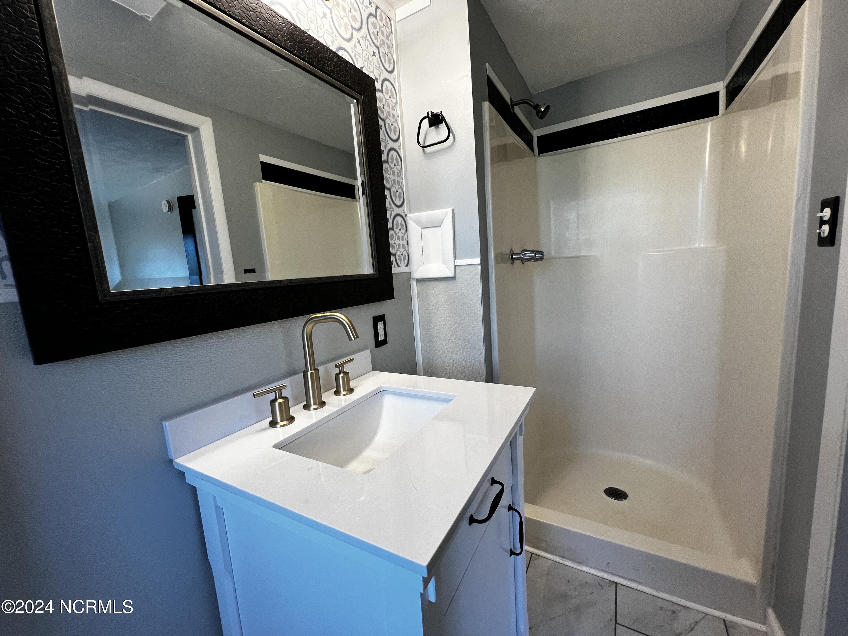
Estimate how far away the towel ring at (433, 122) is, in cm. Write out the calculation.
Endpoints: (432, 111), (432, 146)
Physical size ≈ 13.4 cm
Size in pixels = 146 - 111 = 35 px
Focal length ≈ 320 px
Depth = focal length · physical size / size in pixels = 320 · 13.4 / 35 = 122.5 cm
